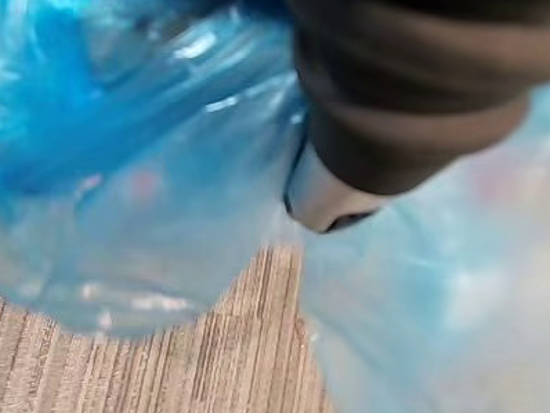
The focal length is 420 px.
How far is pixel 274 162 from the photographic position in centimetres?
10.0

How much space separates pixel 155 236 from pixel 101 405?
1.857 ft

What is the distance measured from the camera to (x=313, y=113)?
7.6cm

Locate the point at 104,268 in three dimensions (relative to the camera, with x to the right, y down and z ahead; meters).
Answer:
(-0.048, 0.017, 0.117)

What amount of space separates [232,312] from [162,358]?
0.405 feet

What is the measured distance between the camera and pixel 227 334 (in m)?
0.667

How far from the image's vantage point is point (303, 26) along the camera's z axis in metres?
0.064

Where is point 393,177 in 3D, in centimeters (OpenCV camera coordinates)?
(2.3, -0.6, 8.1)

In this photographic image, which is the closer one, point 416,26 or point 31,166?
point 416,26

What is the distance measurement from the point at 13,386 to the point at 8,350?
0.045 metres

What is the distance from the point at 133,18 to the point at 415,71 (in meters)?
0.063

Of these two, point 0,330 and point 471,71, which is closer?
point 471,71

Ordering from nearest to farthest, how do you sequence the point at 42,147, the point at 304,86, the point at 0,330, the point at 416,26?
the point at 416,26 < the point at 304,86 < the point at 42,147 < the point at 0,330

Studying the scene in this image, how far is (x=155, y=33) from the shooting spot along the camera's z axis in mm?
88

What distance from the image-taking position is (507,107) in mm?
65

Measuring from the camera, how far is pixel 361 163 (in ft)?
0.259

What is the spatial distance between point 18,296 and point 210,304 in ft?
0.185

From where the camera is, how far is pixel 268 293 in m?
0.712

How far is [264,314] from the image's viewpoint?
704 mm

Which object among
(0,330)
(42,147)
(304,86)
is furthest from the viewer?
(0,330)

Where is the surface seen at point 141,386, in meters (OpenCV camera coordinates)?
(-0.187, 0.251, 0.599)

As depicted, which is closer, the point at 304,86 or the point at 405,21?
the point at 405,21
